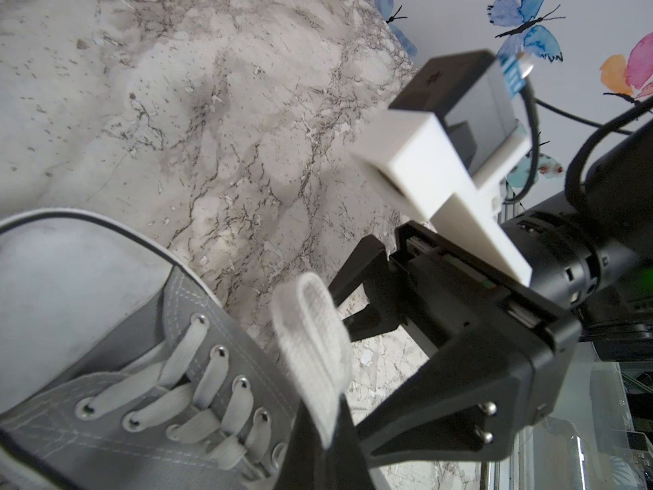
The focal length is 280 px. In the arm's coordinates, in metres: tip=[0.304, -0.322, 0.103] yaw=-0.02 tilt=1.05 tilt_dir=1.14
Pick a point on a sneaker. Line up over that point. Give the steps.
Sneaker: at (108, 385)
Going straight down, the gripper lands at: (233, 399)
Gap right in the picture: about -0.062 m
Gap up in the picture: about 0.007 m
Picture right, in the arm's axes = (cos(yaw), sin(yaw)) = (cos(-0.02), sin(-0.02)) = (1.000, -0.020)
Picture up, in the arm's axes = (-sin(yaw), cos(yaw)) = (0.020, 1.000)
Move = gap right * picture right + gap up * picture up = -0.062 * (1.000, -0.020) + 0.007 * (0.020, 1.000) = (-0.062, 0.008) m
Target = tip + move = (0.304, -0.322) + (-0.062, 0.008) = (0.242, -0.314) m
Distance to move = sqrt((-0.062)^2 + 0.008^2) = 0.063 m
Lined up to begin with (within 0.02 m)? 0.063 >= 0.02, so no
